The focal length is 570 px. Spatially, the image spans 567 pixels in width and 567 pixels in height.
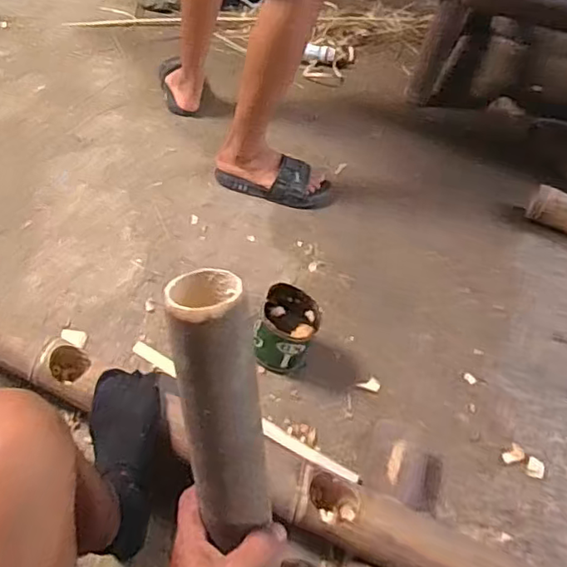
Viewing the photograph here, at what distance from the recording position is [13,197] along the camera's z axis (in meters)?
1.150

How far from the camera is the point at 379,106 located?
1571 millimetres

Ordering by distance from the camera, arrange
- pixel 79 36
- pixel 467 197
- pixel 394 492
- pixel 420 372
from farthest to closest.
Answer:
1. pixel 79 36
2. pixel 467 197
3. pixel 420 372
4. pixel 394 492

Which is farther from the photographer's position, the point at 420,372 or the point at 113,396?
the point at 420,372

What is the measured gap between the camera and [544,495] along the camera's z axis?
101.3 centimetres

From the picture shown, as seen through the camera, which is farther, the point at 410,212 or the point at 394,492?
the point at 410,212

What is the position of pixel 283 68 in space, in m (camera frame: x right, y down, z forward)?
(0.000, -0.410, 1.062)

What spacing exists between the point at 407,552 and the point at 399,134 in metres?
1.011

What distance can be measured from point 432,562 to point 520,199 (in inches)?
34.92

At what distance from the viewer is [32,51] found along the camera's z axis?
4.889 ft

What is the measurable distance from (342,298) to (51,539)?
2.683 ft

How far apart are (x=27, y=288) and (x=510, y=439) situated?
84.4cm

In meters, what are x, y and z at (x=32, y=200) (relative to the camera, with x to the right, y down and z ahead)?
(-0.541, -0.175, 1.154)

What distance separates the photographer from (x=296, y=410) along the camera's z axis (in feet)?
3.287

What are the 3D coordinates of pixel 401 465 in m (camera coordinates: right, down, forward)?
(0.152, 0.243, 0.916)

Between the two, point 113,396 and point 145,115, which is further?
point 145,115

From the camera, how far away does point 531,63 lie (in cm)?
185.4

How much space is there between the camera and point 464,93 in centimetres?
170.9

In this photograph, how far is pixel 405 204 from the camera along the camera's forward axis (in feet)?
4.393

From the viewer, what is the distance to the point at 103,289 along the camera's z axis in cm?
106.4

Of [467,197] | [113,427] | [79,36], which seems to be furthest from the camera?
[79,36]

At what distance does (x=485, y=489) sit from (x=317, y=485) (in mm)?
287

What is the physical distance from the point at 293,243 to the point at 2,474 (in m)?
0.892
